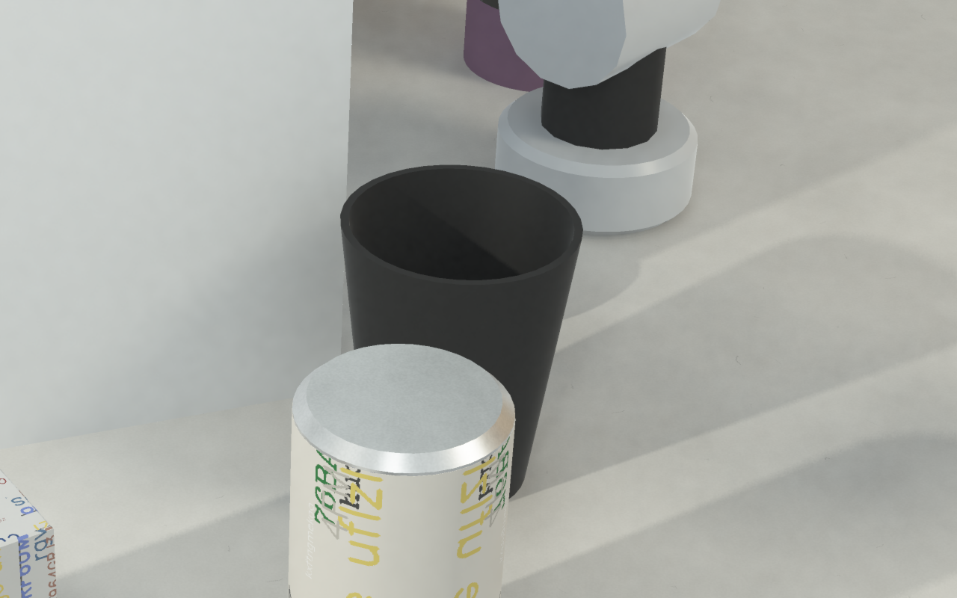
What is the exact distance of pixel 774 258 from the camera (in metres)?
1.004

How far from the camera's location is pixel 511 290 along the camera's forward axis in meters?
0.770

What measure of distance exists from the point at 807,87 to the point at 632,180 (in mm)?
195

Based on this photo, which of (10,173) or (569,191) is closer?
(10,173)

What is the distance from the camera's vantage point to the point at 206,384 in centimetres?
86.9

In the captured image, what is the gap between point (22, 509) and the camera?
681mm

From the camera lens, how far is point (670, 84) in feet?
3.767

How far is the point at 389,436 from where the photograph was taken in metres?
0.657

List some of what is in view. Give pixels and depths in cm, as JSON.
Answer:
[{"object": "cup", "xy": [465, 245], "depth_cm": 84.6}]

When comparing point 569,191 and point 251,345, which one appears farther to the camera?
point 569,191

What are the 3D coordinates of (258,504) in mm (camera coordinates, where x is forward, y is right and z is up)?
(828, -80, -74)

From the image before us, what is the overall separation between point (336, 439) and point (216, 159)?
0.643 feet

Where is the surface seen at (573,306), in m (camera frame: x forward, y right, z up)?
(0.959, 0.040, -0.003)

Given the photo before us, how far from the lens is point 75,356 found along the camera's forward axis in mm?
840

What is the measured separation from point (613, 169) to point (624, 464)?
17.7cm

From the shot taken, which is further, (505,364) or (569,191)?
(569,191)

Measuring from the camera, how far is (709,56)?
1179mm
